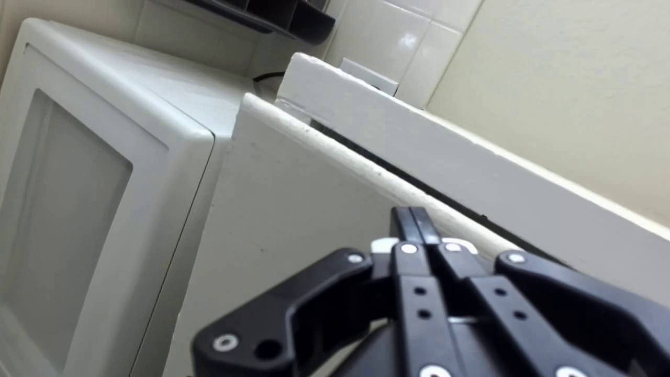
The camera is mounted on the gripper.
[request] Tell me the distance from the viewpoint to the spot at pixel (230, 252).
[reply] 244 mm
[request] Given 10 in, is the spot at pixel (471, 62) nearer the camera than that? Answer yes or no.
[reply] no
